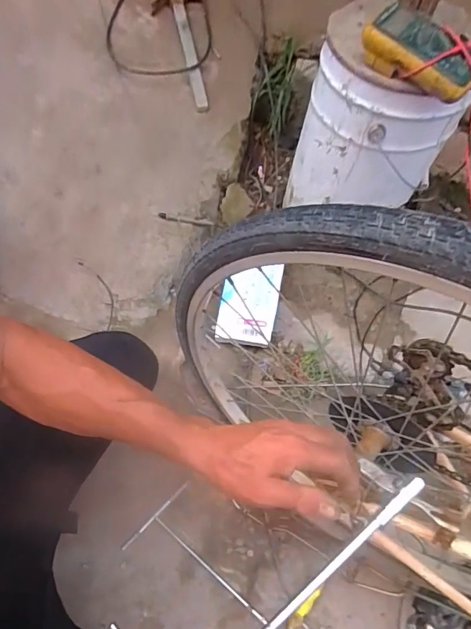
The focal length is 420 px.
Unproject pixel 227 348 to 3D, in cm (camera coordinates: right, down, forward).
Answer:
(-2.6, 9.4, 98.8)

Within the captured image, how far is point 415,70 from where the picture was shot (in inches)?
33.38

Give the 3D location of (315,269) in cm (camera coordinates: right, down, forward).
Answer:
(18.9, -8.2, 116.6)

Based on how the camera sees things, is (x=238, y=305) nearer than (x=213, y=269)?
No

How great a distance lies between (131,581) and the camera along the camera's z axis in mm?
668

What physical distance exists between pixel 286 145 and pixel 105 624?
1.26 metres

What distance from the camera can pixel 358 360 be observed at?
1.03 meters

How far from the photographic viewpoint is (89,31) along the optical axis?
1303 mm

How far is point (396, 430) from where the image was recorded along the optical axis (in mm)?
484

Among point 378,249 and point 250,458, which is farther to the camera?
point 250,458

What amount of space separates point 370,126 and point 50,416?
801 millimetres

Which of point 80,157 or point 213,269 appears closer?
point 213,269

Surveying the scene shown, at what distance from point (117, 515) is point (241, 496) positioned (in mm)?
518

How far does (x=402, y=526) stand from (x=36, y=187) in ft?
3.48

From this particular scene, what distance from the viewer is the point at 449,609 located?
0.59m

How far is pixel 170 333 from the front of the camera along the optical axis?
99.6cm

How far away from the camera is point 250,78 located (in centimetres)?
127.9

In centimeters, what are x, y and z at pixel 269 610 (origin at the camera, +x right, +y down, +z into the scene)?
(6.9, 56.0, 68.4)

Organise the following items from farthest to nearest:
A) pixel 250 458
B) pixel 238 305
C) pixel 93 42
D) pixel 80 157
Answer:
1. pixel 93 42
2. pixel 80 157
3. pixel 238 305
4. pixel 250 458

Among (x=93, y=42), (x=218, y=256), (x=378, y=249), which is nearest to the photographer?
(x=378, y=249)

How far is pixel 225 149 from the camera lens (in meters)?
1.19

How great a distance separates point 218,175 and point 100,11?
0.58m

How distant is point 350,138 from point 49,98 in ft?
2.42
